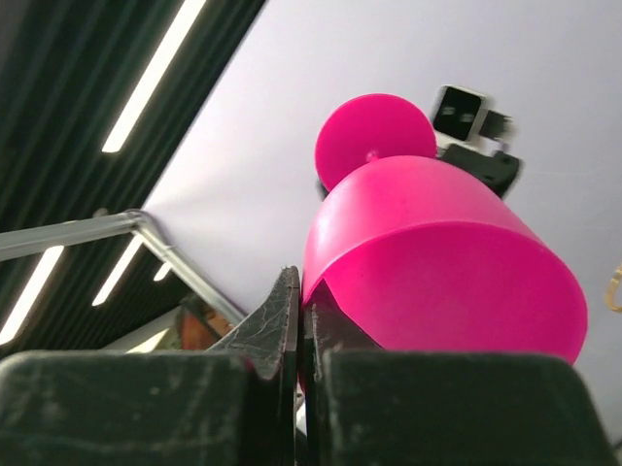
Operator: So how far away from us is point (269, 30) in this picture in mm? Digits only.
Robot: 758
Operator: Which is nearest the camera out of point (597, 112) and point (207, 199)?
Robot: point (597, 112)
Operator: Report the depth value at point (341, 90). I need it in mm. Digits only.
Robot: 743
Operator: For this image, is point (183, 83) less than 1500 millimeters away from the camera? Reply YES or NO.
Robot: NO
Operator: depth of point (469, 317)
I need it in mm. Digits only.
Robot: 151
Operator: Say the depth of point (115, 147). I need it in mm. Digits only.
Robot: 2189
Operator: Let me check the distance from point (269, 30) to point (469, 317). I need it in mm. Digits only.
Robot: 738
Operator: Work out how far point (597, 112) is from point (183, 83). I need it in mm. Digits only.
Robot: 2152
